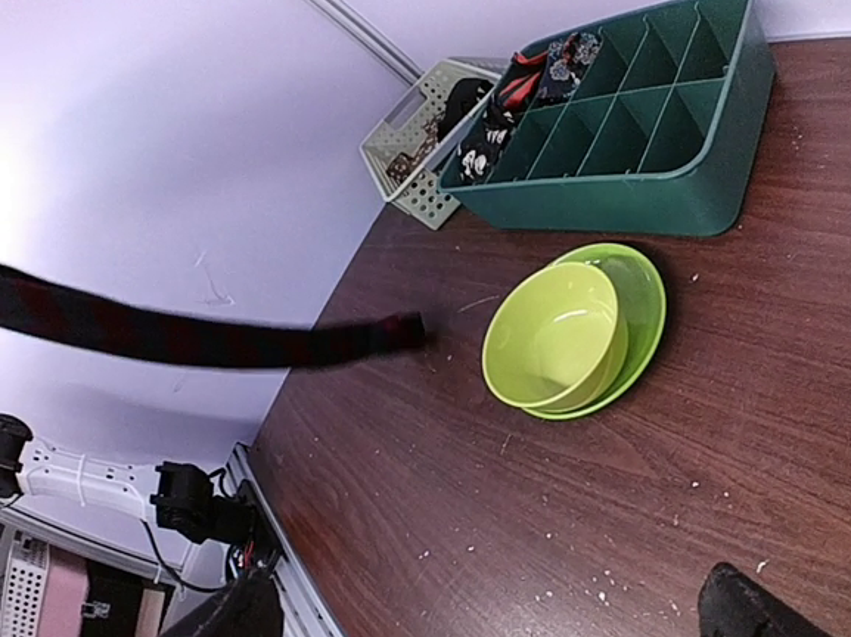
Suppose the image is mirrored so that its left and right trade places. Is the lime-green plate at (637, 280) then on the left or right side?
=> left
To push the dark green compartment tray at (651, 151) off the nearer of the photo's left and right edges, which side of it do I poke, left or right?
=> left
